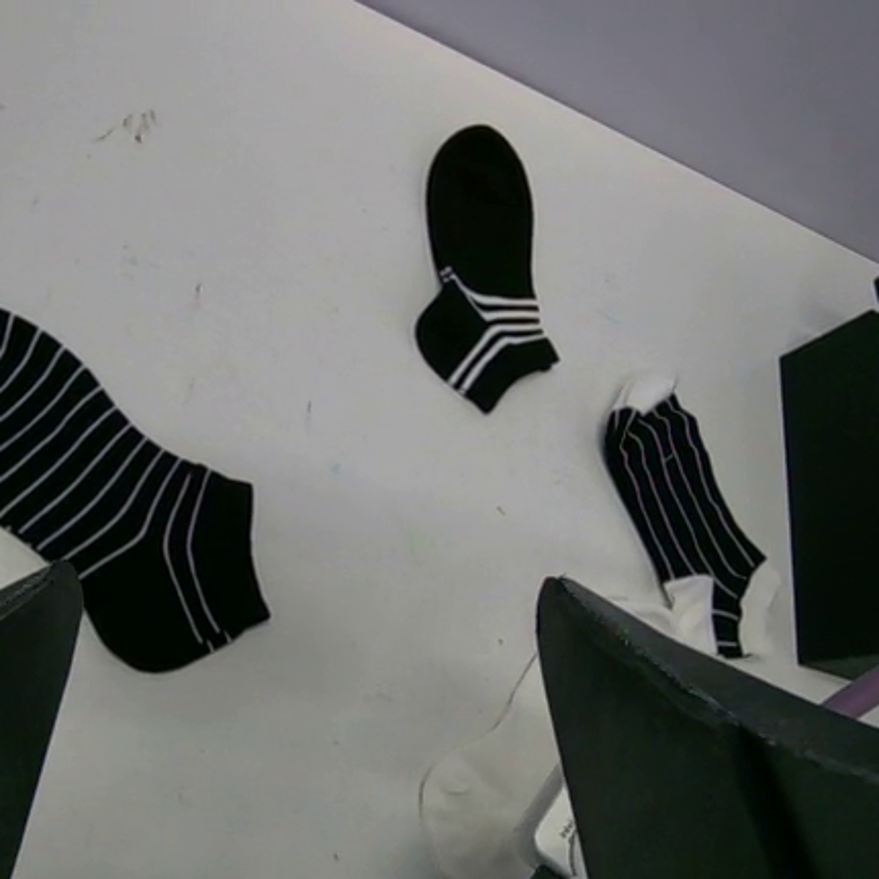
**Question:** Is advancing the gripper 90 mm enough to take its fingertips past the striped sock near (7,420)? Return a boolean.
**Answer:** false

**Question:** Would a straight-line move of 300 mm from the gripper's fingertips be too short to reach the banded sock near (479,336)? Return a boolean.
**Answer:** true

**Question:** The striped sock near (7,420) is fixed in place; which horizontal direction should the banded sock near (479,336) be shifted to reach it?
**Answer:** left

